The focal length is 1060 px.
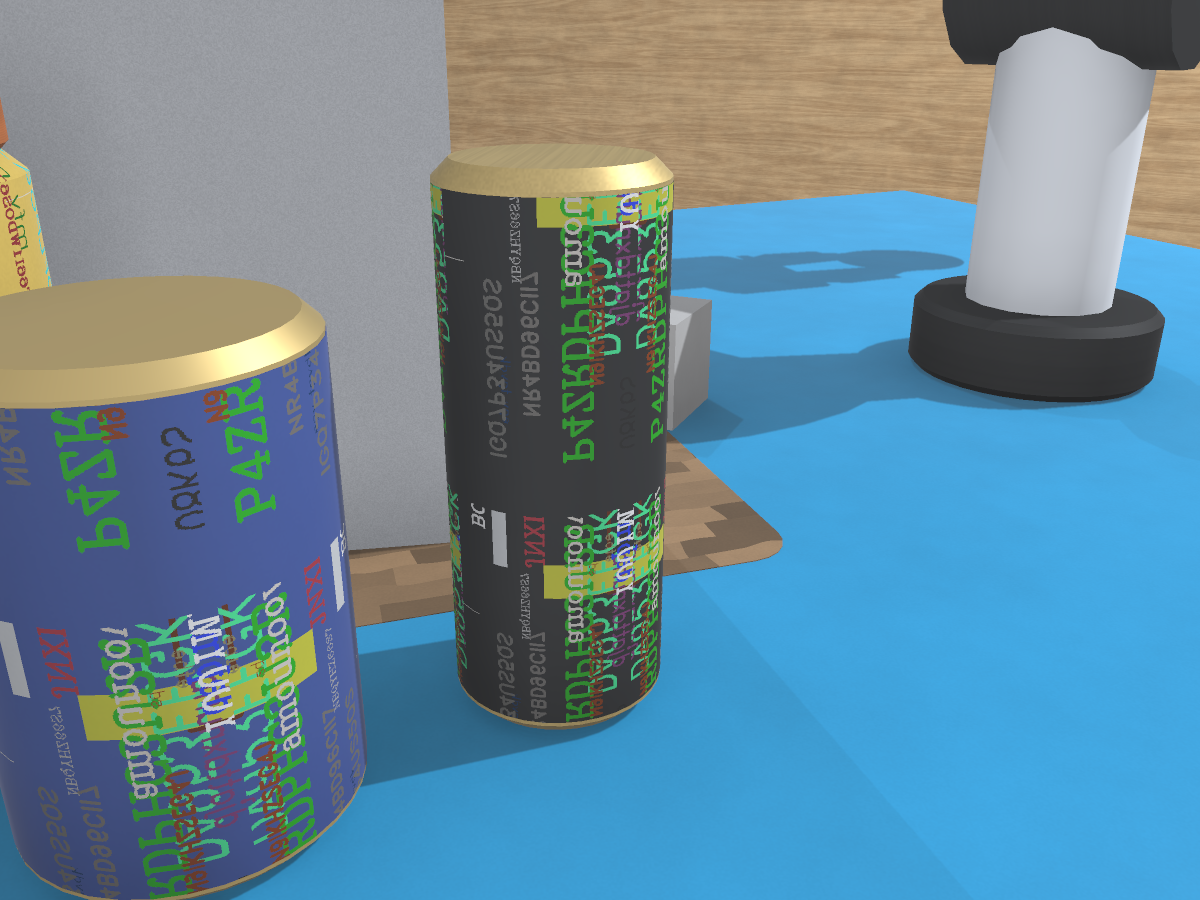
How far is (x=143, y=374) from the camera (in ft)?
0.56

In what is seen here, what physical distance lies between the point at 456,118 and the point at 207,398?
3.63 meters

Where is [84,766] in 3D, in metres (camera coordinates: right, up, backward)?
(-0.093, -0.057, -0.191)

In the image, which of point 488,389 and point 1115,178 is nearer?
point 488,389

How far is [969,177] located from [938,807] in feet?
9.86

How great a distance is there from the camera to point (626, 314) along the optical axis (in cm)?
22.2

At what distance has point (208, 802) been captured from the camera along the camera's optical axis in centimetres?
19.9

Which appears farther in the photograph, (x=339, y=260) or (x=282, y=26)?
(x=339, y=260)

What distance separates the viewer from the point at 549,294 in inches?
8.45

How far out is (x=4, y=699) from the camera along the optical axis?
19.1 cm

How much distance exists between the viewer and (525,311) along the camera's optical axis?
0.22 meters

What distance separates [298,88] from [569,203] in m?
0.12

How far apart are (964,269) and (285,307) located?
2.055 ft

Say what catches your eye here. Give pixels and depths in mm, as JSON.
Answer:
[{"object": "can", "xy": [555, 422], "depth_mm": 225}]

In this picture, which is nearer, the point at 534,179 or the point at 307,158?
the point at 534,179

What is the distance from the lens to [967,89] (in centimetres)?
288.4

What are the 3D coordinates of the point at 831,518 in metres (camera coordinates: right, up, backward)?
(0.081, -0.024, -0.370)

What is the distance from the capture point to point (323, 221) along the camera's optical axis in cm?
30.6
